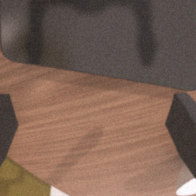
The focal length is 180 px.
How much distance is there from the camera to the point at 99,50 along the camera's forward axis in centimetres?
9.7

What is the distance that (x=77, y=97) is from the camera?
5.24 inches

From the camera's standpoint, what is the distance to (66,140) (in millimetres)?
174

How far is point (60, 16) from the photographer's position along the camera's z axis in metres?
0.082

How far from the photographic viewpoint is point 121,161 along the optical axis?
0.213 meters

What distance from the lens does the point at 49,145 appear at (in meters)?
0.181

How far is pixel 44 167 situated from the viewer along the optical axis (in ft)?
0.725

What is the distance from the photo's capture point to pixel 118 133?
16.9cm

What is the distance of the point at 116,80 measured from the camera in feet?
0.405
